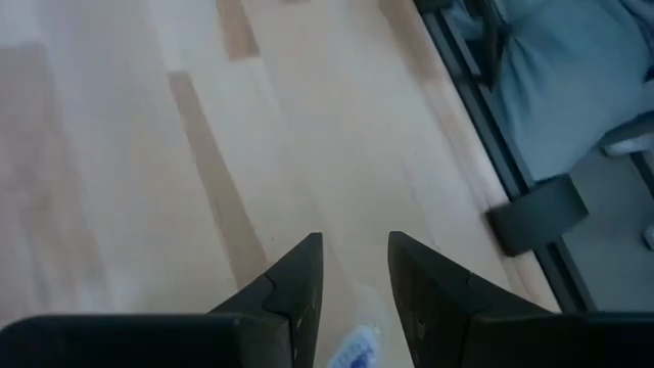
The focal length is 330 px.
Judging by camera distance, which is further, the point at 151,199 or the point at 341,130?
the point at 341,130

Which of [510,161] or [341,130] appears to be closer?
[341,130]

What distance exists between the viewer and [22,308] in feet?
0.379

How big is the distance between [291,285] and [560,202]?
0.563ft

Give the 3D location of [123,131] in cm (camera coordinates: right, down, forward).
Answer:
(-8.7, -2.4, 13.8)

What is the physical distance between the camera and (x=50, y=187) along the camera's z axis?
0.416 feet

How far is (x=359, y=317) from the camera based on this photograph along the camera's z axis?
0.468 ft

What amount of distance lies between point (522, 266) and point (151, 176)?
0.182m

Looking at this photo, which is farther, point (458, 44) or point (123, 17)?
point (458, 44)

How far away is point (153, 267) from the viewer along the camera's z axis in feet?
0.422

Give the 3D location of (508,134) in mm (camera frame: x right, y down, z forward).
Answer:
(103, -30, 189)

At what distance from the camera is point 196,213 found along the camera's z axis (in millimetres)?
138

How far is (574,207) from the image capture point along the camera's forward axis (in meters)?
0.180

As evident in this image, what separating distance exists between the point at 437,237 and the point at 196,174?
0.115 meters

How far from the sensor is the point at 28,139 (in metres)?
0.129

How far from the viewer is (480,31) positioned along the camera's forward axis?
0.189m

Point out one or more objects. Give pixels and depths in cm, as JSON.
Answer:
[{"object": "toothbrush", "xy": [356, 352], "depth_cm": 13.8}]

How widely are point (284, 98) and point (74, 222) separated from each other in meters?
0.101
